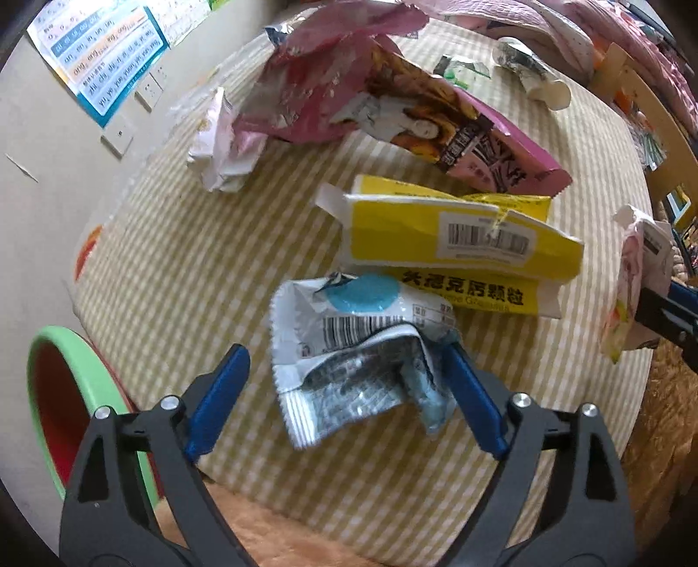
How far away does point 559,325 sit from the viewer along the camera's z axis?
0.121 m

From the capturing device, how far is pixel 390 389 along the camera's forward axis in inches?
3.67

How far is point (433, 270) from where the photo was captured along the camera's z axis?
12.0cm

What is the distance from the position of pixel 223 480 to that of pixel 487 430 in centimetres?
14.3

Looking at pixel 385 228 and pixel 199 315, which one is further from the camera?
pixel 199 315

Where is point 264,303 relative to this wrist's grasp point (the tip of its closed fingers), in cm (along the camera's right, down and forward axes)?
(-4.4, -1.9, 0.8)

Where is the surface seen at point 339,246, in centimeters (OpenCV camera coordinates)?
(-0.4, -1.5, 14.6)

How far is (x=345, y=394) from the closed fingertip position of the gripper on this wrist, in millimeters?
42

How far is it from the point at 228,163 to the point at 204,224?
4.5cm

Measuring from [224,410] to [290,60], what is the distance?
18.5cm

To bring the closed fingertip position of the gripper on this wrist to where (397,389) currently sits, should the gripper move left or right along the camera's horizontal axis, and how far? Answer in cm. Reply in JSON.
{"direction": "right", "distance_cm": 1.9}

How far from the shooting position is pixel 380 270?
0.116 m

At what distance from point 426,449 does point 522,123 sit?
0.822ft

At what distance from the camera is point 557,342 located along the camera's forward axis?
0.386ft

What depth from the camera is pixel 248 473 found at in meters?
0.110

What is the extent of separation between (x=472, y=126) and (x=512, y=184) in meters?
0.041

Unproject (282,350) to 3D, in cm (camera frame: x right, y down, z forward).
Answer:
(-2.5, 3.0, 9.9)

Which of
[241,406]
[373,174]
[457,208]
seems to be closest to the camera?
[457,208]

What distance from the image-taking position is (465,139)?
117 mm

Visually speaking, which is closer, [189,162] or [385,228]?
[385,228]

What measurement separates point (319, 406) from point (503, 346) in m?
0.100

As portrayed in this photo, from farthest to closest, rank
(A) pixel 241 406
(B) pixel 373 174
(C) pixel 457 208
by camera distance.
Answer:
(B) pixel 373 174
(A) pixel 241 406
(C) pixel 457 208

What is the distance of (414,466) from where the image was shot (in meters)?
0.108

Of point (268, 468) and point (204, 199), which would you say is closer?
point (268, 468)

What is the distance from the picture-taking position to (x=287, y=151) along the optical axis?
16.9 centimetres

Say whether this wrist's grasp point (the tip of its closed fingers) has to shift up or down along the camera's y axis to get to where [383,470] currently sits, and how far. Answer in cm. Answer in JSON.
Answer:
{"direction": "down", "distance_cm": 6.4}

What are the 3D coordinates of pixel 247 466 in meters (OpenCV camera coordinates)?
(-0.055, 0.105, 0.112)
